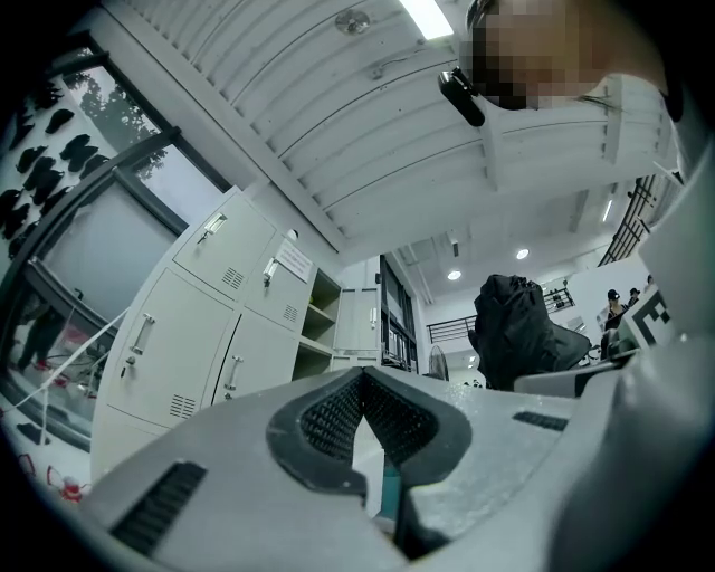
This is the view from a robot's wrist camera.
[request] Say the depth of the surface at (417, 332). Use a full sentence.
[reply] The surface at (417, 332) lies at roughly 5.73 m from the camera.
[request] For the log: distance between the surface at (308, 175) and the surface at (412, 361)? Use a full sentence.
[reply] Between the surface at (308, 175) and the surface at (412, 361), the distance is 5.21 m.
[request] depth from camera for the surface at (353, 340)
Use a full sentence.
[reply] The estimated depth of the surface at (353, 340) from the camera is 0.95 m.
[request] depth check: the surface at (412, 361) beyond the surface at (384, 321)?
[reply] Yep.
